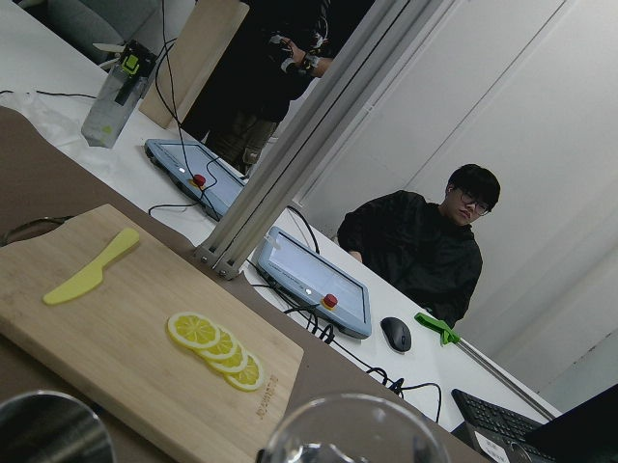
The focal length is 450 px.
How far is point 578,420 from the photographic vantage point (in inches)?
29.05

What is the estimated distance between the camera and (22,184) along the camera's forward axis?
1.771 feet

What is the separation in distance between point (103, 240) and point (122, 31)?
206.1cm

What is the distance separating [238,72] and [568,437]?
4.418 ft

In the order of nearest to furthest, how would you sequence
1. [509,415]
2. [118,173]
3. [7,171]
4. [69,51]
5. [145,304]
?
[145,304]
[7,171]
[118,173]
[509,415]
[69,51]

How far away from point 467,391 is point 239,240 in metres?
0.825

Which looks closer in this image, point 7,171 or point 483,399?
point 7,171

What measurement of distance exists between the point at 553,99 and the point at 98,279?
8.112 feet

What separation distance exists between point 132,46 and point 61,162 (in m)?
0.335

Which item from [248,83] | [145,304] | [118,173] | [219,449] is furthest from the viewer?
[248,83]

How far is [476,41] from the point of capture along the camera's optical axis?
2.269 metres

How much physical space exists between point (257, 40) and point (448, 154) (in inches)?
54.75

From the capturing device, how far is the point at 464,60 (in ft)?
7.554

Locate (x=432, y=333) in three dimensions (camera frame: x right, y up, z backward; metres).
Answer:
(0.354, -0.300, -1.297)

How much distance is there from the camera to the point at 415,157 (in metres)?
2.505

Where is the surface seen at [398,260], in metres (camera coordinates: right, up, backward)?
(0.340, -0.119, -1.725)

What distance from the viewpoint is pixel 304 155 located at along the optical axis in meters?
0.579

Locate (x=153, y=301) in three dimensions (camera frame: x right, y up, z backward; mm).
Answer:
(-176, -80, -501)

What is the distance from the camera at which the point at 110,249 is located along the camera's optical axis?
51.7 cm

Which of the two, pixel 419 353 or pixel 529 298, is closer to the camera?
pixel 419 353

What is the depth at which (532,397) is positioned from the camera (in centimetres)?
136.7

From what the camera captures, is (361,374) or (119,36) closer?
(361,374)

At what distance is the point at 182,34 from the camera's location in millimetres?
1168
